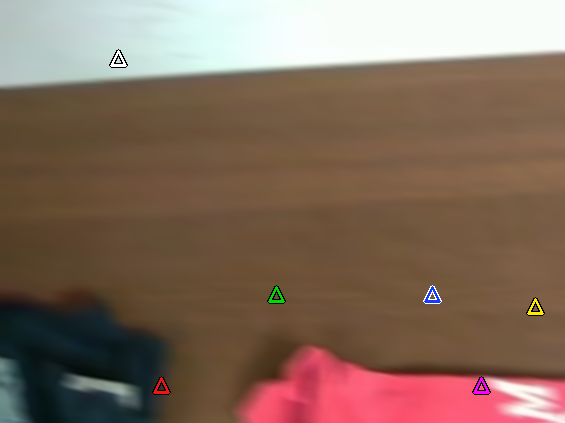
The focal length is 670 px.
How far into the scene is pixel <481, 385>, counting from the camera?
Roughly 0.490 metres.
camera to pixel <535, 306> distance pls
Roughly 0.530 metres.
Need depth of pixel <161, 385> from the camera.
Roughly 0.498 metres.
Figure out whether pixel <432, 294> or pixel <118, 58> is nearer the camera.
Pixel <432, 294>.
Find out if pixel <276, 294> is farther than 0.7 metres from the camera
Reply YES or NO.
NO.
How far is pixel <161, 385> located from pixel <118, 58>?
Roughly 0.306 metres.
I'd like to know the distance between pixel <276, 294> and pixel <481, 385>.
Roughly 0.167 metres.
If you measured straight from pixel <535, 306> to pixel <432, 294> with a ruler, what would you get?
Roughly 0.078 metres.
